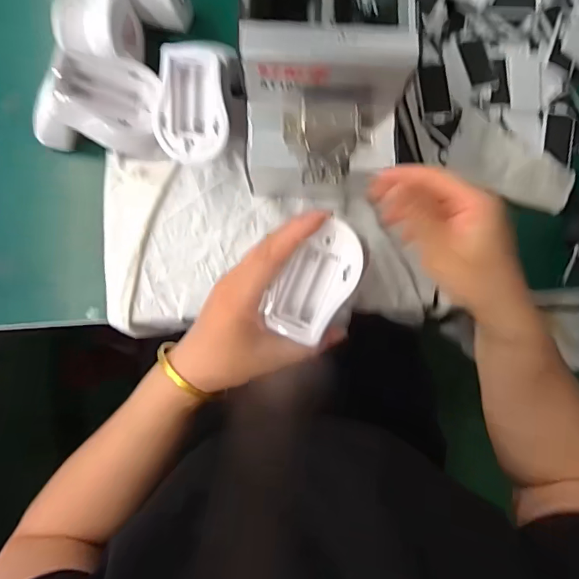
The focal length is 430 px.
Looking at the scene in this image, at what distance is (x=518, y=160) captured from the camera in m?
0.408

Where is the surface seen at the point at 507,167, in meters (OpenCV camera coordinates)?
(0.219, -0.123, 0.408)

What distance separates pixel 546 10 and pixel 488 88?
110mm

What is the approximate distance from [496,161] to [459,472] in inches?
17.19

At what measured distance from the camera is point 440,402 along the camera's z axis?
0.639m

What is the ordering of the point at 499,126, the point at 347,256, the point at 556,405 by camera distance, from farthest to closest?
the point at 499,126
the point at 556,405
the point at 347,256

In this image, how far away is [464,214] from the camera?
0.902ft

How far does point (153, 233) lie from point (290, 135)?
0.166 m

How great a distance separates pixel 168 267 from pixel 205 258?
0.117 feet

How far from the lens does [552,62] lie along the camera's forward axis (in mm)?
416

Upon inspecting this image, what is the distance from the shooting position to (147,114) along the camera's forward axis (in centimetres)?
37.0

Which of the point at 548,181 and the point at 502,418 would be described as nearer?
the point at 502,418

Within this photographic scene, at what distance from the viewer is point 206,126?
0.367 m

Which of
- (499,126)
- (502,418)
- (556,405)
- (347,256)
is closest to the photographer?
(347,256)

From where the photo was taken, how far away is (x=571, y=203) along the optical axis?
0.410 m

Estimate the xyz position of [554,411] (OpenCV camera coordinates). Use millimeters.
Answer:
(208, 94, 327)

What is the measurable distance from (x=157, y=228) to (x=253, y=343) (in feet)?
0.582

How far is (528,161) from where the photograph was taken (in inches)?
16.01

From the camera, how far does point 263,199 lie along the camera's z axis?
1.367 feet

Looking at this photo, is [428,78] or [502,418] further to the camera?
[428,78]

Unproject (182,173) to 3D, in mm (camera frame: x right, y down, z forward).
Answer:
(-104, -116, 420)

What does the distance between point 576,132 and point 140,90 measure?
0.424 metres

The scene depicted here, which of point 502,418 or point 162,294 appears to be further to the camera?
point 162,294
